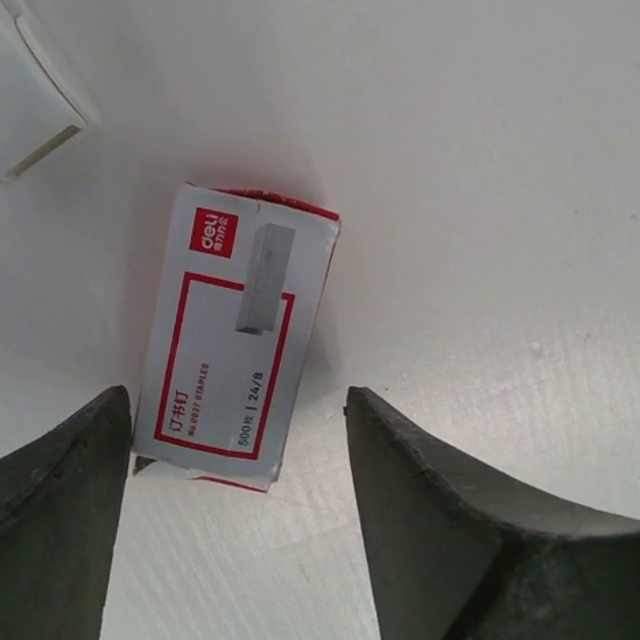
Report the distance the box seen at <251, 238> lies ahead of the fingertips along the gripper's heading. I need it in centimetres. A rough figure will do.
Only counting the approach direction, the box seen at <251, 238> is forward of the fingertip plane by 2 cm.
